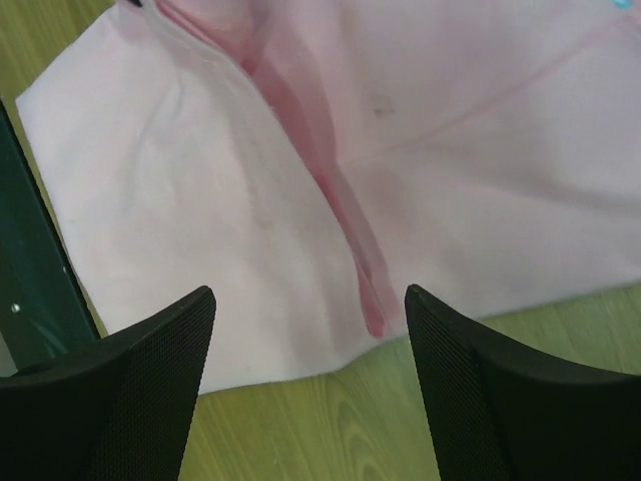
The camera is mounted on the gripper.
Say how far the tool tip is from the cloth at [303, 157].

3.4 inches

